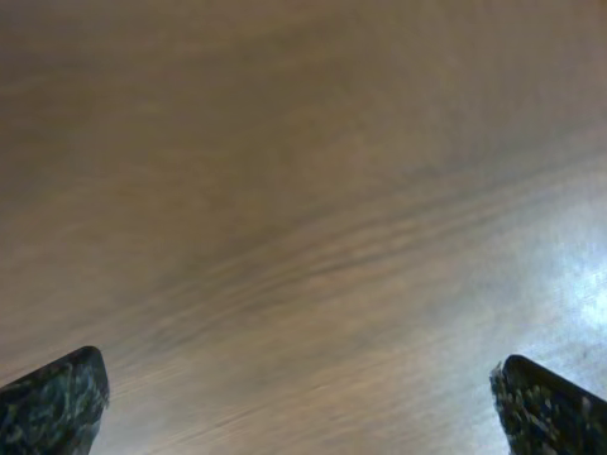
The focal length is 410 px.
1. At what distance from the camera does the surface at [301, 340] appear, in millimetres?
278 millimetres
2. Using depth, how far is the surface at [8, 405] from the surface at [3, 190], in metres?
0.247 metres
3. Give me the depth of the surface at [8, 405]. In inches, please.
2.6 inches
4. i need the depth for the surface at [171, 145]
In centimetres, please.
26.6 centimetres
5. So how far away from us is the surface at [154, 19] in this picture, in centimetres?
26.1 centimetres
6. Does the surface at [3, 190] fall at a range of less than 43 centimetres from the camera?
yes
